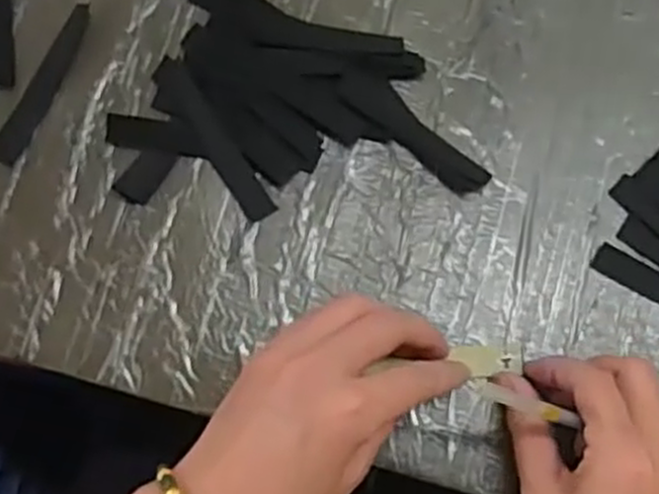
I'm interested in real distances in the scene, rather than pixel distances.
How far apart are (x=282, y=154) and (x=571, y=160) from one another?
15.0cm

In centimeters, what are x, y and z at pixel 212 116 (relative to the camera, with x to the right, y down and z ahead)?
(-6.0, -6.7, 40.6)

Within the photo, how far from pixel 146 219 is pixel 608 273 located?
23.2 centimetres

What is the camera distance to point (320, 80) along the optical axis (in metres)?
0.409

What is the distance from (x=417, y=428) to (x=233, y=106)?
18.5 cm

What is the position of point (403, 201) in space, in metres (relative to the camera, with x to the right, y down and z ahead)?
(0.038, -0.024, 0.403)

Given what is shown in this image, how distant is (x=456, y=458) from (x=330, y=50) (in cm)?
21.5

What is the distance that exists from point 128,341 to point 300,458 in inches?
4.62

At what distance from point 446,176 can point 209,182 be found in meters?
0.120

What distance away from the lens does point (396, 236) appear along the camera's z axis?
1.309 feet

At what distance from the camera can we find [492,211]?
40.1 centimetres

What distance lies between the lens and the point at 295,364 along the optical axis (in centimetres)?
32.3

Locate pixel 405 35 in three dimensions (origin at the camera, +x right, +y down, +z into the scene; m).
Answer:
(0.041, -0.114, 0.420)

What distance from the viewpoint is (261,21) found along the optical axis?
1.375 ft

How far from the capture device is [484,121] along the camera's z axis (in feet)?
1.347

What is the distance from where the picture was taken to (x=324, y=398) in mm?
311

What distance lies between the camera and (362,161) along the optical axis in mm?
406

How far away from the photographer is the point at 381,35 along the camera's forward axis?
0.420 meters
